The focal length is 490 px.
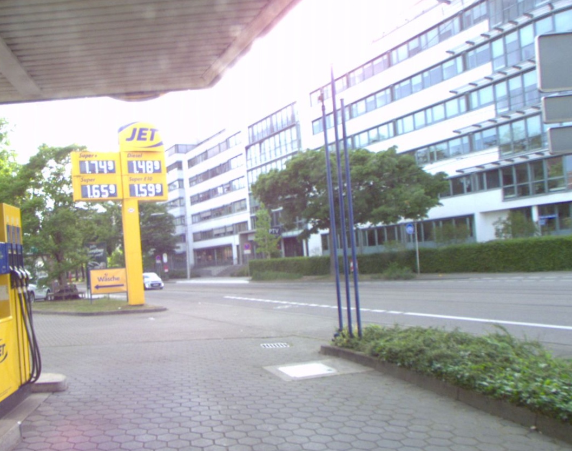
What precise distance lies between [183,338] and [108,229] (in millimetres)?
64240

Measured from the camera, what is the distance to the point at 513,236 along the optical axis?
122ft

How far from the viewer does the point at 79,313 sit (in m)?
17.9

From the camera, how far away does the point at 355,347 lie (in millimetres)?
8450

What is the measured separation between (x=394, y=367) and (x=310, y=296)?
17202 millimetres

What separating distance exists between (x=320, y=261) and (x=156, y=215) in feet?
90.2

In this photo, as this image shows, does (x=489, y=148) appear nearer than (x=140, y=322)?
No

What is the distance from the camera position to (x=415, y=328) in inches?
519

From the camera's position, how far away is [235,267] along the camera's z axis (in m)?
61.1

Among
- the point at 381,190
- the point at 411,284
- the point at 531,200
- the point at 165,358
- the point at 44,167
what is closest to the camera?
the point at 165,358

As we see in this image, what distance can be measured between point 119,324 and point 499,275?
2155cm

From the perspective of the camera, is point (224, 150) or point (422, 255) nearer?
point (422, 255)

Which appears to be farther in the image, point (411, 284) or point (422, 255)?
point (422, 255)

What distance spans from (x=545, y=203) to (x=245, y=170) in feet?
125

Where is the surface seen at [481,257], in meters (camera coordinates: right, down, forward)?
(10.70, 2.01, 32.01)

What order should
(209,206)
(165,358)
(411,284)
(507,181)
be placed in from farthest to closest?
(209,206)
(507,181)
(411,284)
(165,358)

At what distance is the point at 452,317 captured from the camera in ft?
47.9

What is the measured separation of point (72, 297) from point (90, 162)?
34.7ft

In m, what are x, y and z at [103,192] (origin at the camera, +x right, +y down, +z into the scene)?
(-7.62, -1.41, 19.39)

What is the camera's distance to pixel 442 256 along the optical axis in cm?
3428

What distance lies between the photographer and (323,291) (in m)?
26.5

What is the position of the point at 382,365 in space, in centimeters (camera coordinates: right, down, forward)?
(121, 193, 709)

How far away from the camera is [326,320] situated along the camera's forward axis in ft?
51.1
